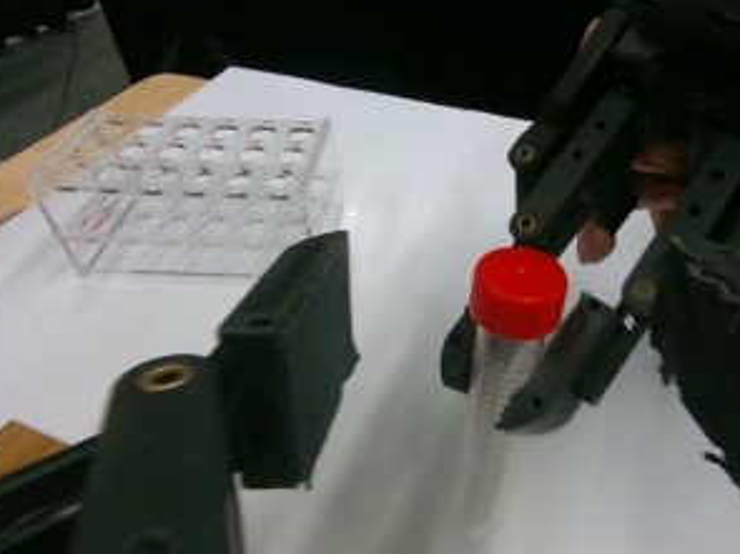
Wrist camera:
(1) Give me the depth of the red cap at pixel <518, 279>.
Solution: approx. 0.119 meters
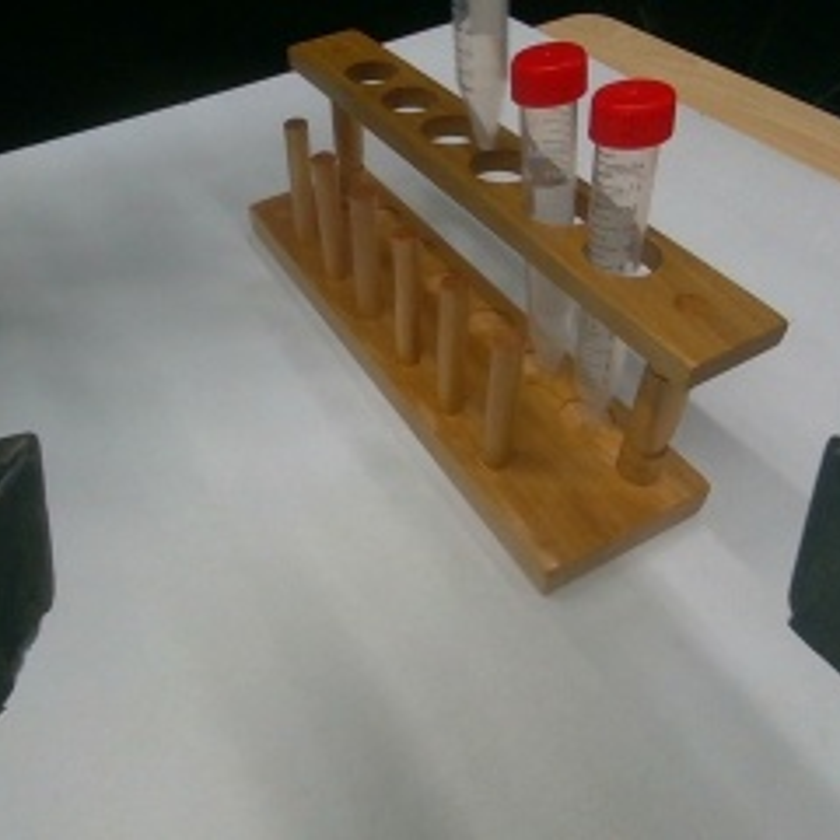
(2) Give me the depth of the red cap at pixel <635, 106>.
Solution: approx. 0.189 meters
